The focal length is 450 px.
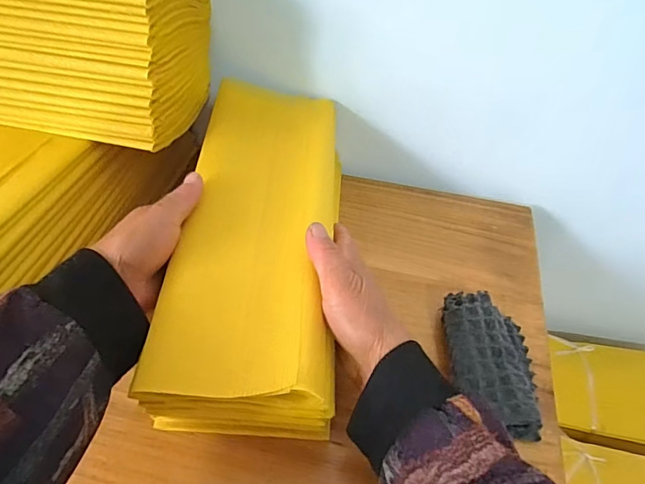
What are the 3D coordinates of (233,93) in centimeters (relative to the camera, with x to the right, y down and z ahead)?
(-8.9, -14.8, 44.8)

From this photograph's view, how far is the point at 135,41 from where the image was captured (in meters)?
0.332

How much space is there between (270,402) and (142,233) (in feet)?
0.451

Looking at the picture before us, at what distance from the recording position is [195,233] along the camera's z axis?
13.13 inches

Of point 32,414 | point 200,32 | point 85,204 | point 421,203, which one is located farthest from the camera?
point 421,203

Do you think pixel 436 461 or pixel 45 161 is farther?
pixel 45 161

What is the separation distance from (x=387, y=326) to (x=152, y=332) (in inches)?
5.97

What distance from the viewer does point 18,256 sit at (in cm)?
31.1

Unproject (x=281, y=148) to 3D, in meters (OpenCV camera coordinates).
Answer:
(-0.038, -0.087, 0.414)

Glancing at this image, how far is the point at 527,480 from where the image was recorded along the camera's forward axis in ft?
0.757

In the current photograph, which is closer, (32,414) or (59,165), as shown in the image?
(32,414)

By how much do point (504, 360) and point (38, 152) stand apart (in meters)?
0.409

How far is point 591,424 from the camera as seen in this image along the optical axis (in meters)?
0.572

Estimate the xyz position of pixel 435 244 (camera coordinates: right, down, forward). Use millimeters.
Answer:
(118, 3, 474)

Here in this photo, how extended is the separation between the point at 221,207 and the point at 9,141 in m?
0.189

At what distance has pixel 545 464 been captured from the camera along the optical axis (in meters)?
0.333

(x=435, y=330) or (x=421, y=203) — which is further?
(x=421, y=203)

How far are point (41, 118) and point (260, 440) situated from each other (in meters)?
0.321

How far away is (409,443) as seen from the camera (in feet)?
0.798

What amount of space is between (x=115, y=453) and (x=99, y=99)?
10.75 inches

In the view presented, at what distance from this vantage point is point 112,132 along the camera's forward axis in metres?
0.367

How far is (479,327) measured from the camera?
37.0 centimetres

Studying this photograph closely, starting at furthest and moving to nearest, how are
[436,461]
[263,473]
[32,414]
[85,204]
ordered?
[85,204] > [263,473] > [436,461] > [32,414]
